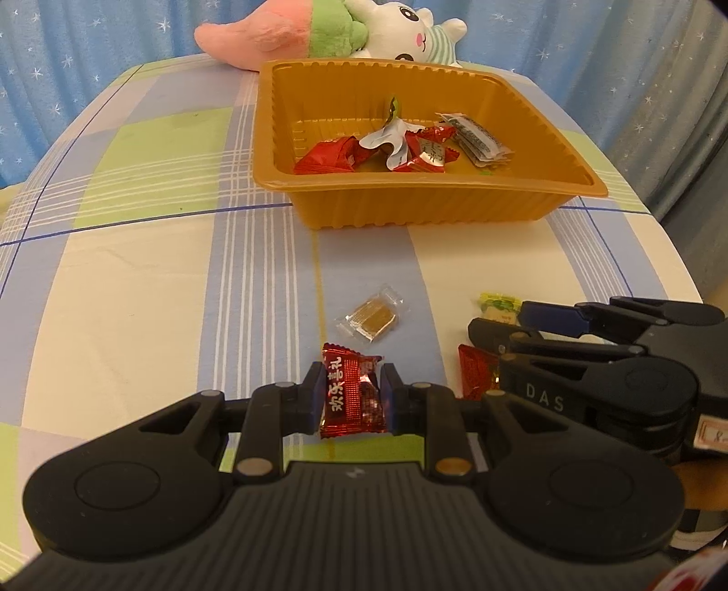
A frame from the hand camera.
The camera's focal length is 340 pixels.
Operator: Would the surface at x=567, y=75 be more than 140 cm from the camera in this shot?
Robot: No
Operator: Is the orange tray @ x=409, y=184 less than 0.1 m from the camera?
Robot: No
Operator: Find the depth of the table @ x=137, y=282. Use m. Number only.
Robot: 0.208
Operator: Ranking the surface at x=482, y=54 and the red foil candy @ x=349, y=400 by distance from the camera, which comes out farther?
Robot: surface at x=482, y=54
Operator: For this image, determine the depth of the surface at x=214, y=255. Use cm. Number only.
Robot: 22.7
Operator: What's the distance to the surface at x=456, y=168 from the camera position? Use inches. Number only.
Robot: 11.8
